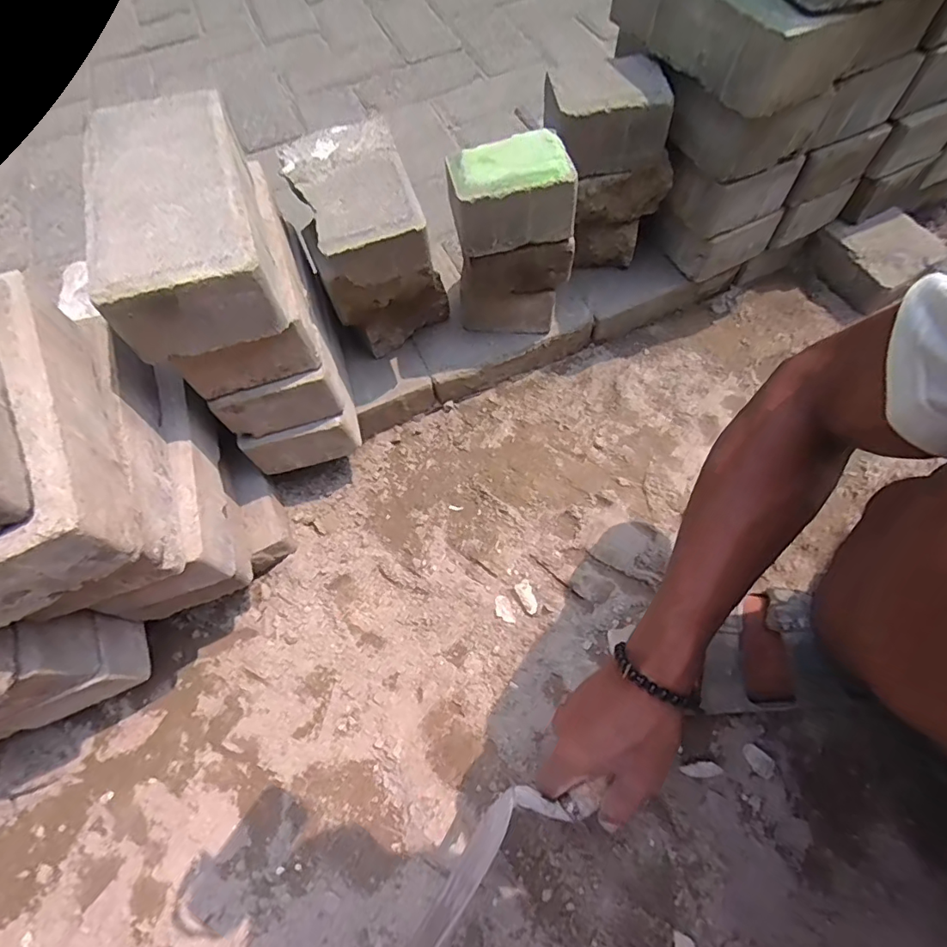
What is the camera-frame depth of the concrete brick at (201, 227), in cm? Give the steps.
Opposite edges: (138, 101), (202, 354)
True size across the line of sight ≈ 19.4 cm
Size in the image = √((202 - 138)² + (354 - 101)²) = 261 px
Focal length ≈ 510 px
Depth = focal length · true size / size in the image = 510 · 19.4 / 261 = 37.9 cm
